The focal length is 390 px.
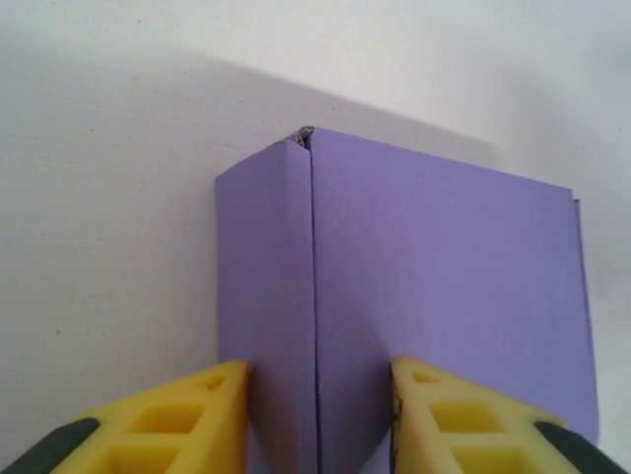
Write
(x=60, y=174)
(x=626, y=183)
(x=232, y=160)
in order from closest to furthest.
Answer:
1. (x=60, y=174)
2. (x=232, y=160)
3. (x=626, y=183)

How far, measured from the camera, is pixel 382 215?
3.87 inches

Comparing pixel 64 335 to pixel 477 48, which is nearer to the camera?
pixel 64 335

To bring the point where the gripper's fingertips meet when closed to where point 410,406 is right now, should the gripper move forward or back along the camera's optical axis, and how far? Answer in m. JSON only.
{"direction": "back", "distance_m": 0.024}

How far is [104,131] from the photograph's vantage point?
9.6cm

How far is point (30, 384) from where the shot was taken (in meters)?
0.084

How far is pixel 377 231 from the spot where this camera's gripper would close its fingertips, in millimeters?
39

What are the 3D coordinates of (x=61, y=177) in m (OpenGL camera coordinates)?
(-0.059, 0.014, -0.090)

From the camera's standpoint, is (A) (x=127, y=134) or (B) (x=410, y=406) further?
(A) (x=127, y=134)

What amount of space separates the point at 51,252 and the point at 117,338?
0.025m

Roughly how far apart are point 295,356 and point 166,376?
42mm

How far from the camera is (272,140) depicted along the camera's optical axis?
0.125m

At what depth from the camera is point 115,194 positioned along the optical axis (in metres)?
0.097

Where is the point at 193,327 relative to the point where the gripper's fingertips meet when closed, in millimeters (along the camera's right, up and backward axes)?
(-34, 10, -13)

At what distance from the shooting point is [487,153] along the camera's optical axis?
0.202 m

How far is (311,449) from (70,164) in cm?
8.4

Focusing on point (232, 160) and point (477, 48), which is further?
point (477, 48)

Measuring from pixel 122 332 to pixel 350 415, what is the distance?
0.059 meters

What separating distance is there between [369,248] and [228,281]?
1.51 inches

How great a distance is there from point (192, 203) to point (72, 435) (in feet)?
0.206

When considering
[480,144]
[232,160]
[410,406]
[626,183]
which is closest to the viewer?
[410,406]

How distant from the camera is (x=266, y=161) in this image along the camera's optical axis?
0.091 meters

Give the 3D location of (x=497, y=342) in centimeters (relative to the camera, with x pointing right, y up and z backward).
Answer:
(5.9, -3.3, -12.2)

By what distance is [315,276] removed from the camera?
0.085m

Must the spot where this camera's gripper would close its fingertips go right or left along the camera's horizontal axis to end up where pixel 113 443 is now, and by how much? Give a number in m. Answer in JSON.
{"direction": "left", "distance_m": 0.032}

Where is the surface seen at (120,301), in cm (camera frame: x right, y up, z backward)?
(-4.8, -1.6, -9.6)

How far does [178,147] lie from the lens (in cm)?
10.7
